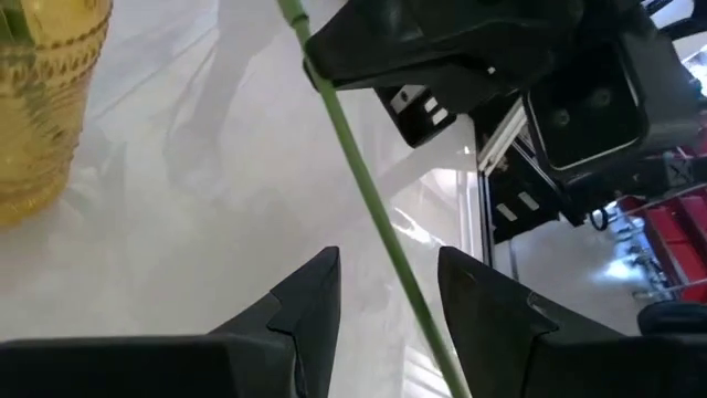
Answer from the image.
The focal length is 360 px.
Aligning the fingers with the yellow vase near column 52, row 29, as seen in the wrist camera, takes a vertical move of 0.065 metres up.
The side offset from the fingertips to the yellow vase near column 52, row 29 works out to 0.077 metres to the left.
